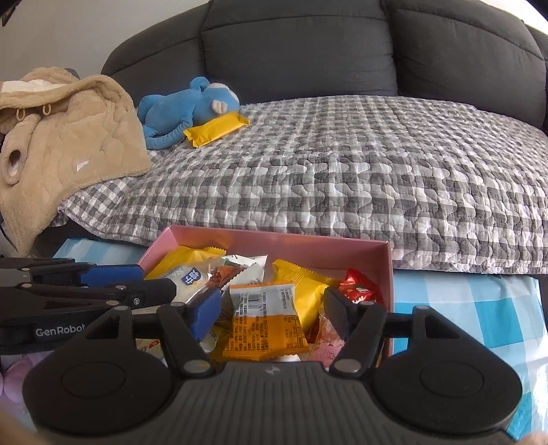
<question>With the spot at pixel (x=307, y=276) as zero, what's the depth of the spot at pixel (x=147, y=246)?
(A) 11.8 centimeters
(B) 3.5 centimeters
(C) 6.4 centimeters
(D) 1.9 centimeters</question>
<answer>(A)</answer>
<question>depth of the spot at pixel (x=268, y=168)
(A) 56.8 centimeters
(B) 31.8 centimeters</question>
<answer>(B)</answer>
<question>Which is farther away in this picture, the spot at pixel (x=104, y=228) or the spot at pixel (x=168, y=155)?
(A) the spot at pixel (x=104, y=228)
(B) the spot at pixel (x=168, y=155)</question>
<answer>(B)</answer>
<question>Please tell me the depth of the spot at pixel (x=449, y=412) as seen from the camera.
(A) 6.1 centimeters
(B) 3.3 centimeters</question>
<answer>(B)</answer>
